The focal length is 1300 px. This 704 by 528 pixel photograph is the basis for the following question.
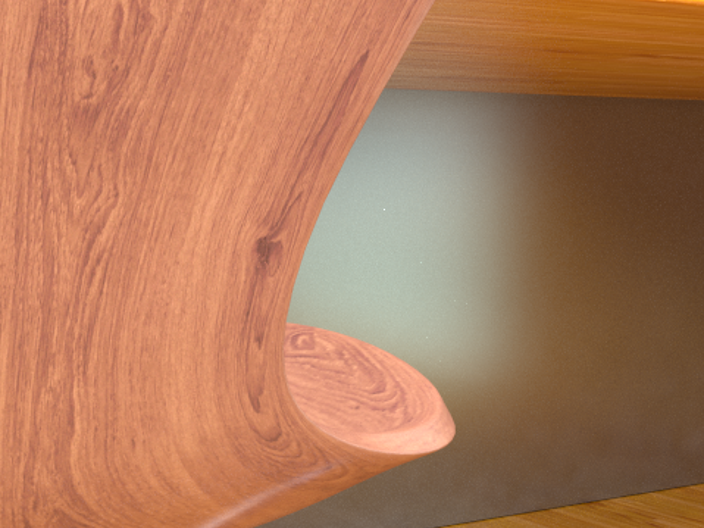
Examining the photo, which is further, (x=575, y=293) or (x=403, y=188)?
(x=575, y=293)

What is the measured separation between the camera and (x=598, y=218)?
1814 millimetres

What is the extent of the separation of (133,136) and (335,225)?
1326 mm

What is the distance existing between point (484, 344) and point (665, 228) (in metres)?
0.35

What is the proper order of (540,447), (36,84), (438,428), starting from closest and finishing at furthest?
(36,84) → (438,428) → (540,447)

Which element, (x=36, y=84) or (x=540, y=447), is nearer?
(x=36, y=84)

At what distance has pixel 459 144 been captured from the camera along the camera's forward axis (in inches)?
65.8

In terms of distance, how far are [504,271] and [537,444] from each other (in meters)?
0.25

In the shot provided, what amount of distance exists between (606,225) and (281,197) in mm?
1591

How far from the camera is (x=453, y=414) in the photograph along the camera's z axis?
1.69 metres

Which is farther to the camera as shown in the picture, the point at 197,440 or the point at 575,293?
the point at 575,293

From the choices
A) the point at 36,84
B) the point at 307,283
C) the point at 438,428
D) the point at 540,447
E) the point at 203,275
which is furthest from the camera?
the point at 540,447

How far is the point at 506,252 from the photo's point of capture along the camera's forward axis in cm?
173

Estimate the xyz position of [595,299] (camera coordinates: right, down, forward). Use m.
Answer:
(0.33, 0.05, 1.82)

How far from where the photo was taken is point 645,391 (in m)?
1.89

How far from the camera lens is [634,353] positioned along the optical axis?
1868mm

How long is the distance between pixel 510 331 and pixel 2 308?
1526 mm

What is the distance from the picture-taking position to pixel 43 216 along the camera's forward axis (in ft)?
0.79

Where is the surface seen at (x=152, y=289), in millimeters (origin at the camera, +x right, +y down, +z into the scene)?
(-40, 5, 258)

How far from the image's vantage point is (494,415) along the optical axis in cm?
173

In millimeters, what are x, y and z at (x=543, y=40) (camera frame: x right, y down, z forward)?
(148, -173, 1053)

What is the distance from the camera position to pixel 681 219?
74.9 inches

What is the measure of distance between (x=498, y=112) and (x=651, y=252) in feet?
1.11
